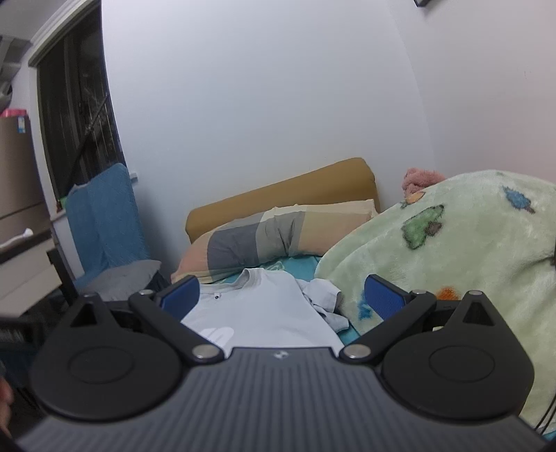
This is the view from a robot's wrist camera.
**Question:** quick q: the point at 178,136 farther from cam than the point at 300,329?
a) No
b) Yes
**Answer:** b

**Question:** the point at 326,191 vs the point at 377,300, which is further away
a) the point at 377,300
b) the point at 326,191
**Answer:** b

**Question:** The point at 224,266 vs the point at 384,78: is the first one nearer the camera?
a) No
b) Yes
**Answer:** b

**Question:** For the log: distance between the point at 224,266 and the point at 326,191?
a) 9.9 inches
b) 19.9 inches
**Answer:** b

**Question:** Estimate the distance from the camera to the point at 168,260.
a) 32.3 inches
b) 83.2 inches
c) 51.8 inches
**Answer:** c

